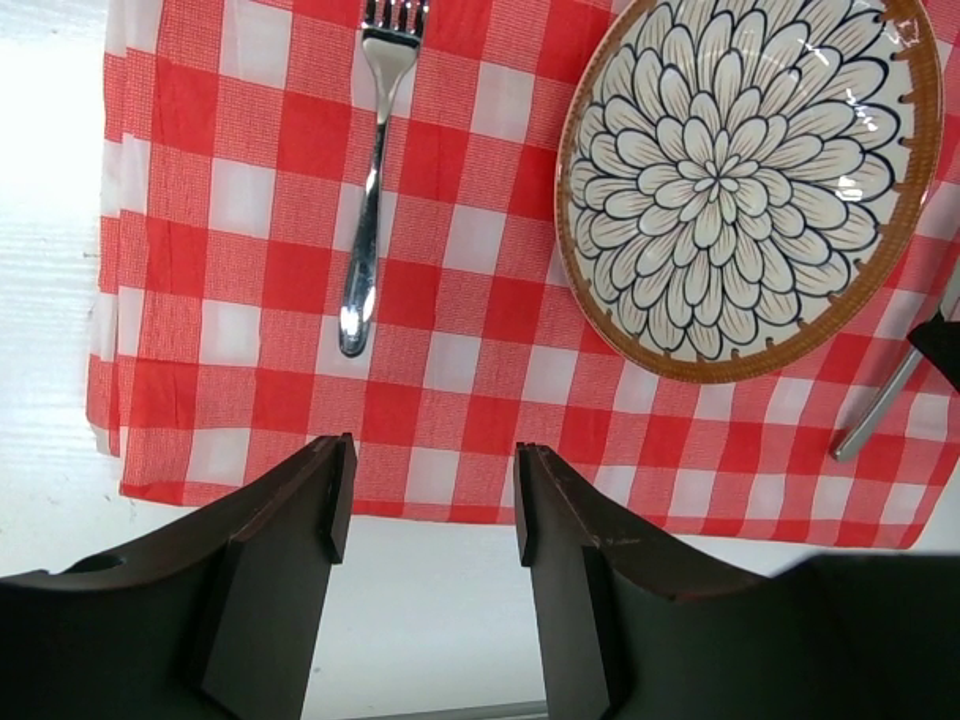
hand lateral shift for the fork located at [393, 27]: left 22 millimetres
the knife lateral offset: right 274 millimetres
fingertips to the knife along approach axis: 155 millimetres
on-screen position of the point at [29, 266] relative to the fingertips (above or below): above
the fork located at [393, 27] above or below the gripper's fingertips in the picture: above
